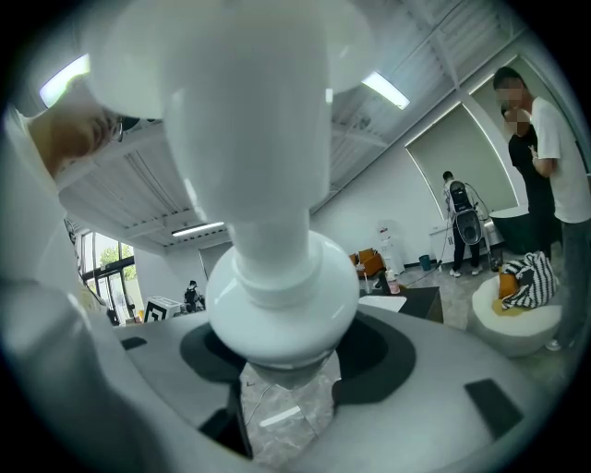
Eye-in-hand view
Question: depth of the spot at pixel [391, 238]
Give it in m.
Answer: 2.898 m

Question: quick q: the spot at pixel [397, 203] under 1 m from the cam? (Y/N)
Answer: N

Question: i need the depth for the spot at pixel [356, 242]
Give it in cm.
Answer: 408.6 cm

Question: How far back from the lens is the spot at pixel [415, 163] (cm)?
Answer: 217.9 cm

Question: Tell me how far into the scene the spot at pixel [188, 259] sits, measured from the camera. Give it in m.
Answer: 3.867 m

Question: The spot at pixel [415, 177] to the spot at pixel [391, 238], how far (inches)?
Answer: 57.5 in

